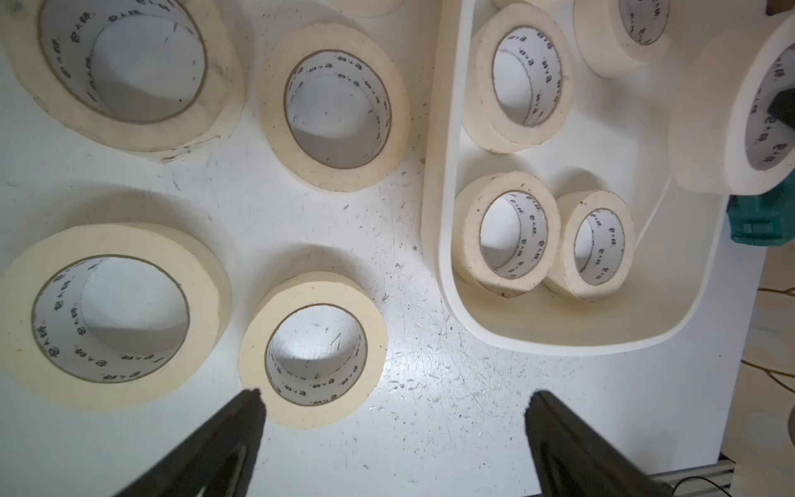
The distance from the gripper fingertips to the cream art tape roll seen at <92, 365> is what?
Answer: Roughly 22.6 cm.
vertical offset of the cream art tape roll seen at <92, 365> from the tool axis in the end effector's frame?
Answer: Down 6.2 cm.
